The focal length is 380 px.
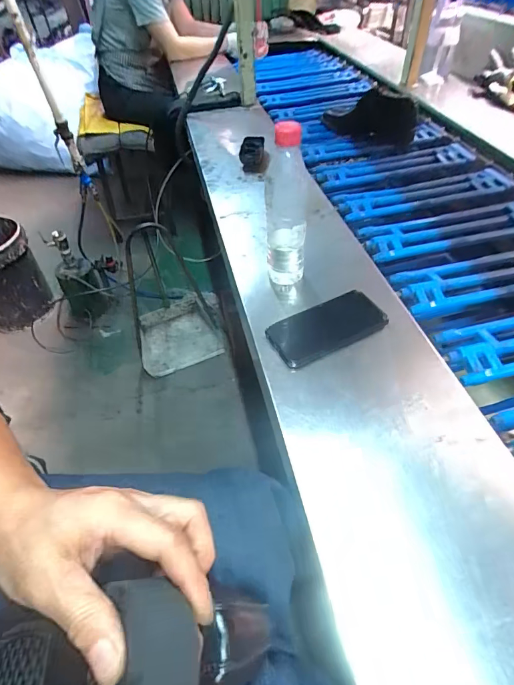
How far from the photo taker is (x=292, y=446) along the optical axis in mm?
432

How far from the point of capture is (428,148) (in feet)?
3.388

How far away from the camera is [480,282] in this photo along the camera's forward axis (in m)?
0.668

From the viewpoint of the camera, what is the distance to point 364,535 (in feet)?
1.217

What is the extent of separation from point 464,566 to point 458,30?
1.625 m

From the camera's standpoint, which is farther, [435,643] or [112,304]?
[112,304]

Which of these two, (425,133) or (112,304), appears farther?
(112,304)

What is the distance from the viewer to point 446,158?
1000 millimetres

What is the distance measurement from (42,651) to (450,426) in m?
0.429

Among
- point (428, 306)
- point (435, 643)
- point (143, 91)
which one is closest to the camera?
point (435, 643)

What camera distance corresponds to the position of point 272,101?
1374 mm

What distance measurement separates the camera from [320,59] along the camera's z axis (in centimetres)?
177.8

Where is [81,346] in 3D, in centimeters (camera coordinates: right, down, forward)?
(-80.7, 1.7, 173.7)

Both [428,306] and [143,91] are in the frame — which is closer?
[428,306]

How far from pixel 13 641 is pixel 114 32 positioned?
2280mm

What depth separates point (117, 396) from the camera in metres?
1.530

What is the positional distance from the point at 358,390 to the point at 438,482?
13.5 centimetres

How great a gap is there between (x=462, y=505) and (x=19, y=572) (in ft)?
1.261

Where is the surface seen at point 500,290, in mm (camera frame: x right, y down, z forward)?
(426, -92, 659)

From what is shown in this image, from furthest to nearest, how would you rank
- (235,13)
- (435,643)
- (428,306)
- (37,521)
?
(235,13), (428,306), (435,643), (37,521)

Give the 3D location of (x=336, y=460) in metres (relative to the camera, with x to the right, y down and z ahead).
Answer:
(0.089, 0.131, 0.420)

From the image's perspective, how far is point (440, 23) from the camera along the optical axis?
48.20 inches

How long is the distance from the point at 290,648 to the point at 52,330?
70.20 inches
